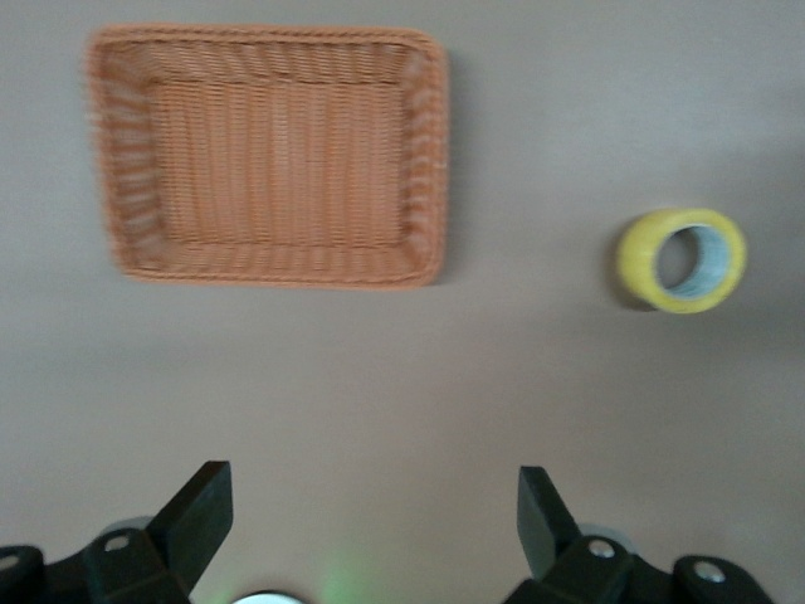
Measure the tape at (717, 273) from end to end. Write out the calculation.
Real span ≈ 11.0 cm
Edge pixels: (681, 209), (681, 312)
Span in pixels = 312 − 209 = 103 px
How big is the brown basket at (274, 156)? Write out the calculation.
Real span ≈ 34.1 cm
Edge pixels: (100, 153), (446, 159)
Span in pixels = √((446 − 100)² + (159 − 153)²) = 346 px
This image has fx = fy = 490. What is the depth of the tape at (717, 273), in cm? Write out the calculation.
Distance = focal length × real span / span in pixels = 490 × 11.0 / 103 = 52.3 cm
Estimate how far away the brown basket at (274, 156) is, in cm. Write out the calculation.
Distance = focal length × real span / span in pixels = 490 × 34.1 / 346 = 48.3 cm
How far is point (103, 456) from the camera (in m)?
0.62
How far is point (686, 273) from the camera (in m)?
0.56
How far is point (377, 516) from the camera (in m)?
0.64
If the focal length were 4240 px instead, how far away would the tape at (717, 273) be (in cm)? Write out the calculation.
Distance = focal length × real span / span in pixels = 4240 × 11.0 / 103 = 452.8 cm
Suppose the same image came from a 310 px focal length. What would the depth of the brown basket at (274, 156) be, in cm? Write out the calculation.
Distance = focal length × real span / span in pixels = 310 × 34.1 / 346 = 30.6 cm
